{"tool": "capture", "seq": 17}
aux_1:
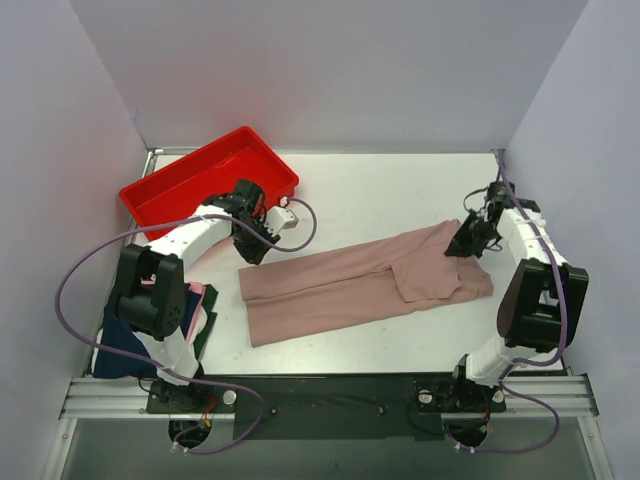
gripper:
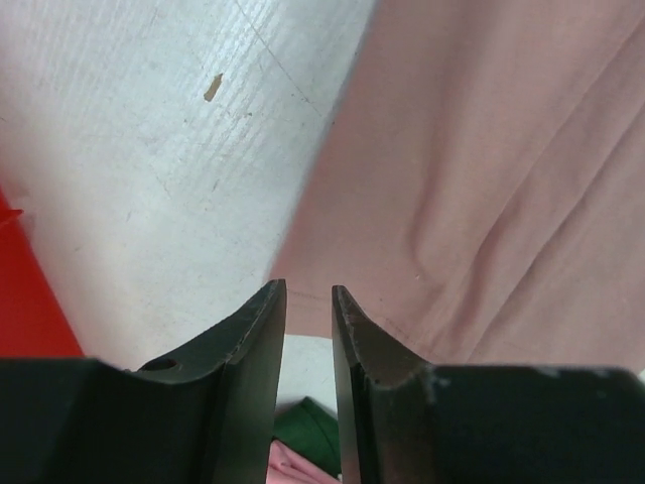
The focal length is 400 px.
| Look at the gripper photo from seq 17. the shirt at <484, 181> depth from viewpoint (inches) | 7.1 |
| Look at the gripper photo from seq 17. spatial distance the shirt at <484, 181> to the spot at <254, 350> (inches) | 5.3 |
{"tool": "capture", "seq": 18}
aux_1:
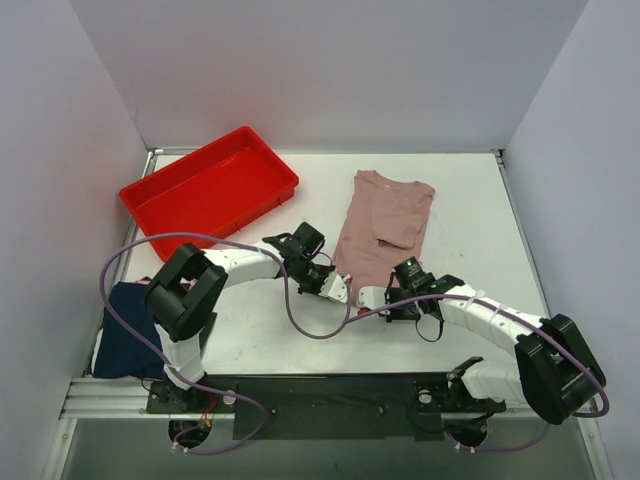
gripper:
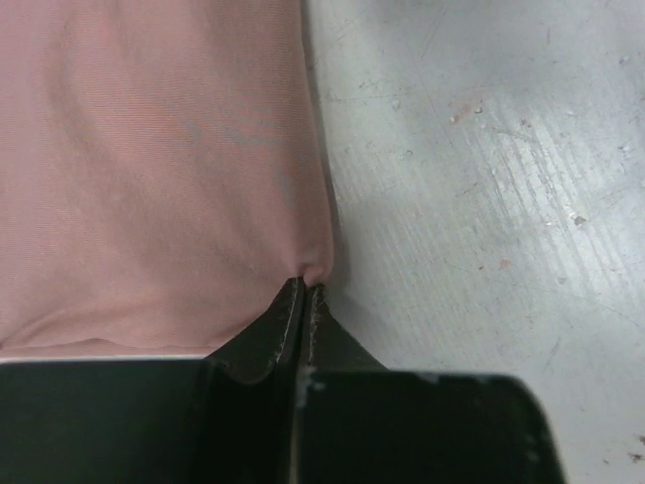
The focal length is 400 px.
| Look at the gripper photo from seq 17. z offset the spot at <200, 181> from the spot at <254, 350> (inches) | 3.4 |
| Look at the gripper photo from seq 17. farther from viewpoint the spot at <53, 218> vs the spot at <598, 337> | spot at <598, 337> |
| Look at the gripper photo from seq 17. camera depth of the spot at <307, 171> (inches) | 7.0 |
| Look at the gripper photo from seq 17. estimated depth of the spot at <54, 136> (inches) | 6.7 |
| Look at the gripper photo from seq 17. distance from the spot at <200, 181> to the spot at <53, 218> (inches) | 3.0 |
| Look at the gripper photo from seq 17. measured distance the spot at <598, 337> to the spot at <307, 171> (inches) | 7.6 |
